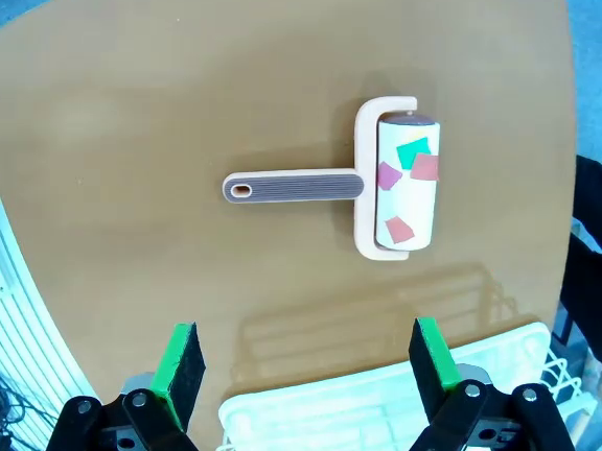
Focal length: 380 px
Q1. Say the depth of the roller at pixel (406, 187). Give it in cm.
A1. 27.5 cm.

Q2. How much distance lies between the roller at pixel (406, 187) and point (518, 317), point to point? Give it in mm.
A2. 259 mm.

